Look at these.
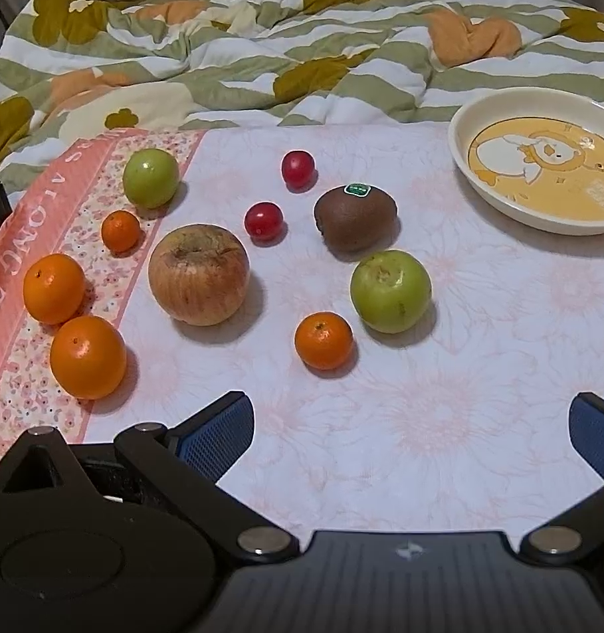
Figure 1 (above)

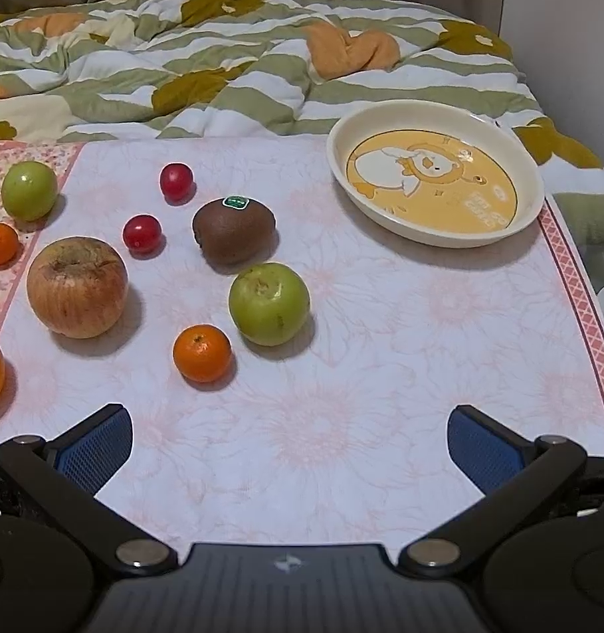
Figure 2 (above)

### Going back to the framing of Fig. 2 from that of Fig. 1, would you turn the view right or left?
right

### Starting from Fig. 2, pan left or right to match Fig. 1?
left

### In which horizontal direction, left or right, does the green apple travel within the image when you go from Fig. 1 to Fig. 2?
left

